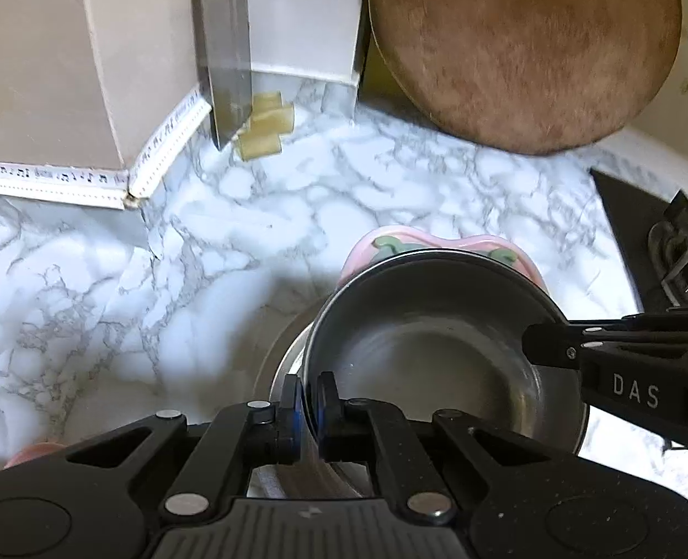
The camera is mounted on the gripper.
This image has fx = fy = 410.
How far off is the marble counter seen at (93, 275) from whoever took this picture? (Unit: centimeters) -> 30.1 cm
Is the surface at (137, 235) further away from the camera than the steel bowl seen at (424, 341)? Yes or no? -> Yes
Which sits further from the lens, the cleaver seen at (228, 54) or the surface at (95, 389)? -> The cleaver seen at (228, 54)
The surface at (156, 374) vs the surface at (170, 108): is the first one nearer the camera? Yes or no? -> Yes
